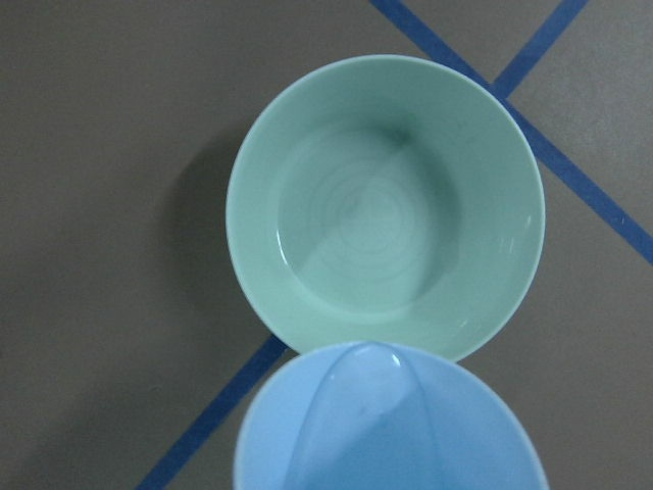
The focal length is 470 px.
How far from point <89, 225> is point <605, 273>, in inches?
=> 9.4 inches
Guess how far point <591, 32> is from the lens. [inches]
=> 8.6 inches
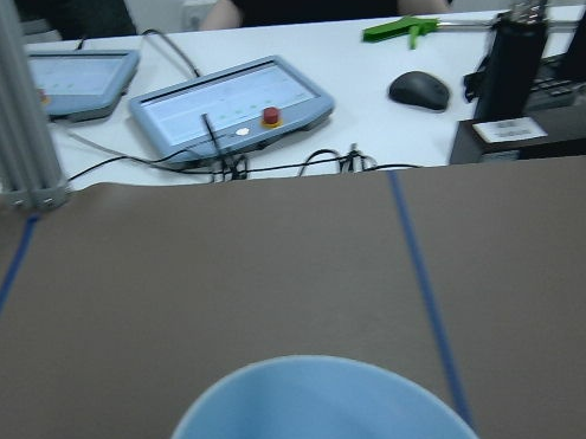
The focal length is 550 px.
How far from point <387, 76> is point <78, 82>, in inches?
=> 22.1 inches
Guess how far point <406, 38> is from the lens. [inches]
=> 44.5 inches
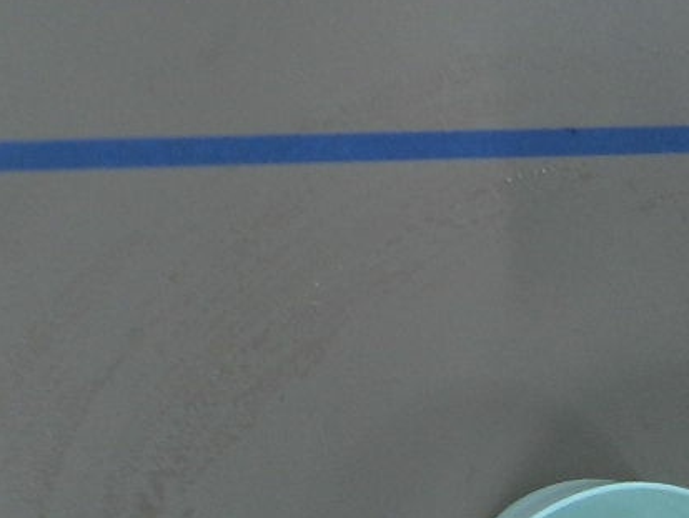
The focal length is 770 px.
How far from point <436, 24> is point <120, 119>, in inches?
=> 4.6 inches
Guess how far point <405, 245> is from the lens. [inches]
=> 10.7 inches
